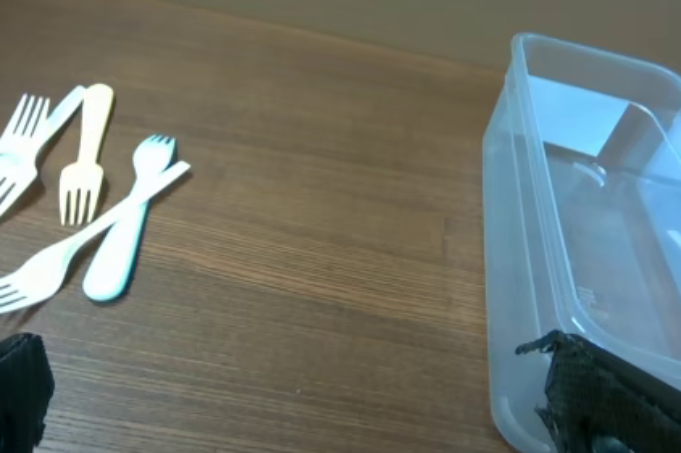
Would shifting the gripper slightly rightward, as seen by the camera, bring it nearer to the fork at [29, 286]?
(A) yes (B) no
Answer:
(B) no
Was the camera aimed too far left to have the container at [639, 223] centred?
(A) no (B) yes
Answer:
(B) yes
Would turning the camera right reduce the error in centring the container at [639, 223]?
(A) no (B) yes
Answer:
(B) yes
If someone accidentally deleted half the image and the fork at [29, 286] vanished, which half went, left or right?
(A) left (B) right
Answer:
(A) left
